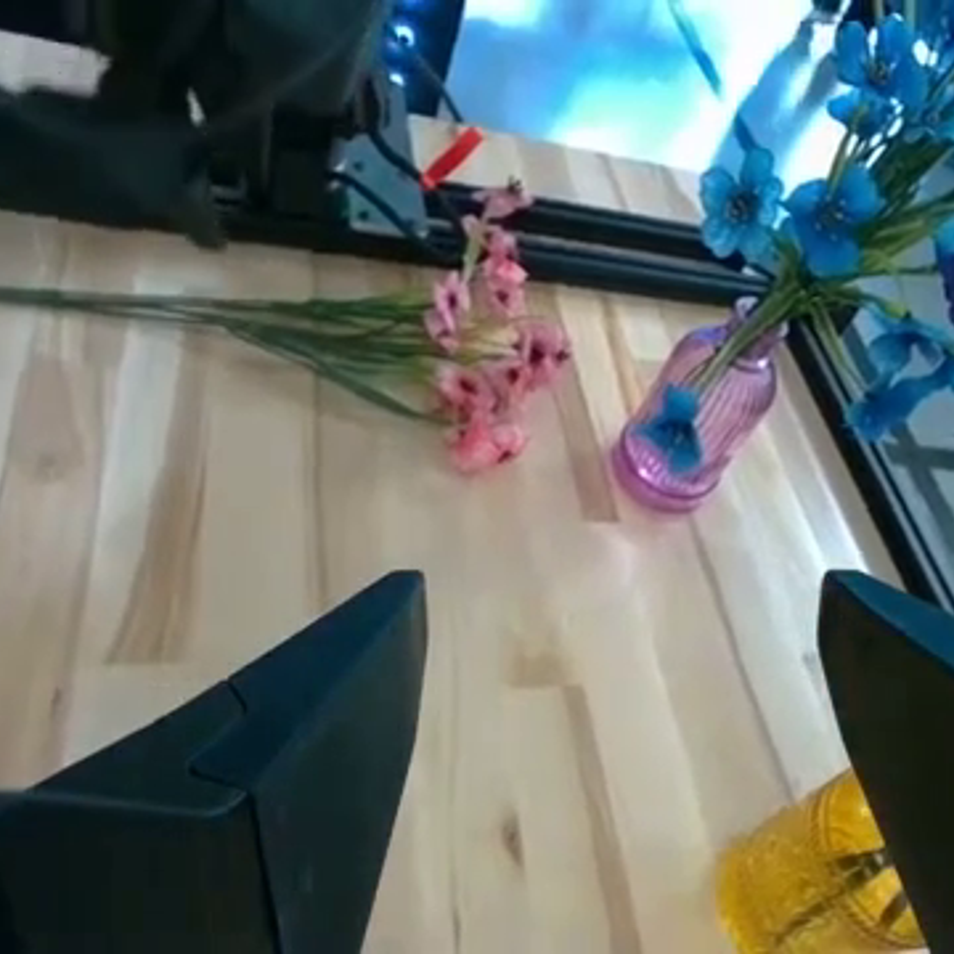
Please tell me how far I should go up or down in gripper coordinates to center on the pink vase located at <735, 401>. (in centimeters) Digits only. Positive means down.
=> 7
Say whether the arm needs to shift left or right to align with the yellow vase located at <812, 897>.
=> right
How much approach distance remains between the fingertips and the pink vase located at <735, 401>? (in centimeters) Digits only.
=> 34
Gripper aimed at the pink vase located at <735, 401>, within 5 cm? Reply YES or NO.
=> NO
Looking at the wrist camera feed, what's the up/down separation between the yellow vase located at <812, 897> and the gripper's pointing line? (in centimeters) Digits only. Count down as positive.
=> 21
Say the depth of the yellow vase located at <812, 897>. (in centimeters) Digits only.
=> 33
